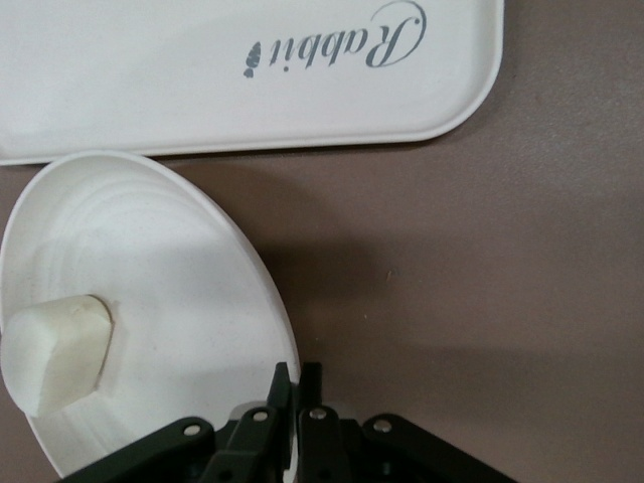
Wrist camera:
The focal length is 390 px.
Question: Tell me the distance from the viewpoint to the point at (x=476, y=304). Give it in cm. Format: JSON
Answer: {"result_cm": 17.7}

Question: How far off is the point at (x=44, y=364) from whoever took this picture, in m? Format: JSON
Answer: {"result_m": 0.193}

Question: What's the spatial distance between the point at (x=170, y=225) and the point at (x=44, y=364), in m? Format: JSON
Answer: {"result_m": 0.095}

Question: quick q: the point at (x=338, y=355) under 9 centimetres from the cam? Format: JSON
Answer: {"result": false}

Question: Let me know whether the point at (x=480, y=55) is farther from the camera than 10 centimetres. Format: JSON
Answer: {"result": true}

